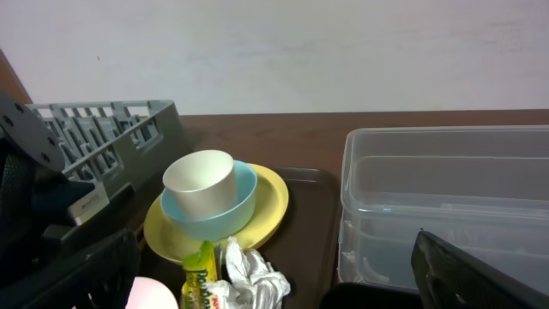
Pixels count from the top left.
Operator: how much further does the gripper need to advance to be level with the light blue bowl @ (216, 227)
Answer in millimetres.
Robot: 171 mm
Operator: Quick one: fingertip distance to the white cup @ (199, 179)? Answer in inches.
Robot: 9.5 in
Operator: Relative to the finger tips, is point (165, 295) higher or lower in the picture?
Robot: lower
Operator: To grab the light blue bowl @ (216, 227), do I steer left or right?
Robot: left
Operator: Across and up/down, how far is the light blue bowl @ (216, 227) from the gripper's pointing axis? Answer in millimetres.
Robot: left: 62 mm, down: 129 mm
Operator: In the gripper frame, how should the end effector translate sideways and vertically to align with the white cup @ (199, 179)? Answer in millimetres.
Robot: left: 85 mm, down: 90 mm
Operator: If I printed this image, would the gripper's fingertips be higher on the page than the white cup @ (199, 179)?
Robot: no
